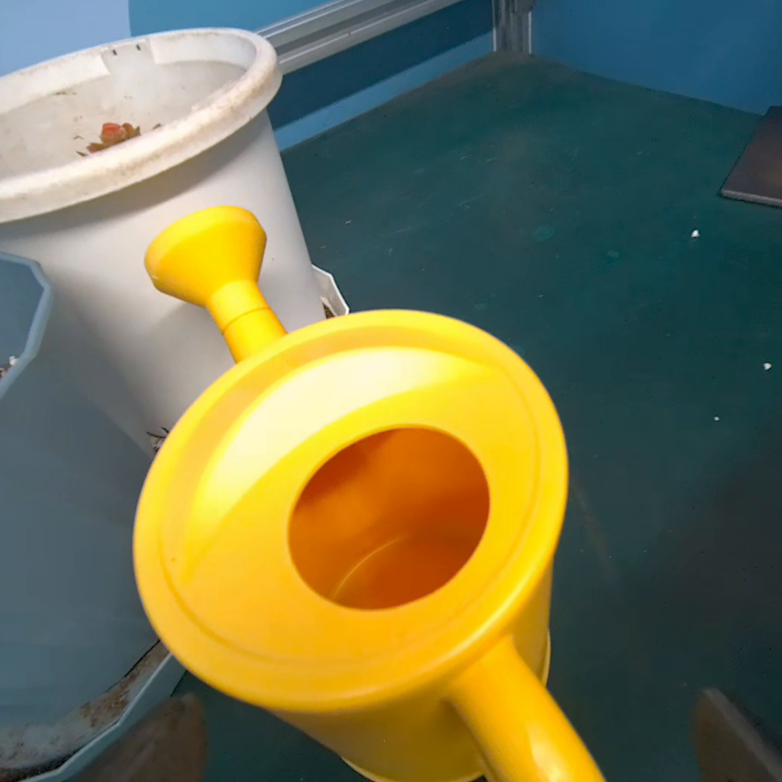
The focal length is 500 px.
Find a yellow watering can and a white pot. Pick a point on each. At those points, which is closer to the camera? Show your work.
Yellow watering can: at (296, 616), depth ≈ 9.0 cm
White pot: at (34, 199), depth ≈ 16.4 cm
Comparison: 9.0 < 16.4
Closer to the camera: yellow watering can
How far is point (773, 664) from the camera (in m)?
0.183
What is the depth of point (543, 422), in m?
0.103
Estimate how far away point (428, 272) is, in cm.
34.5
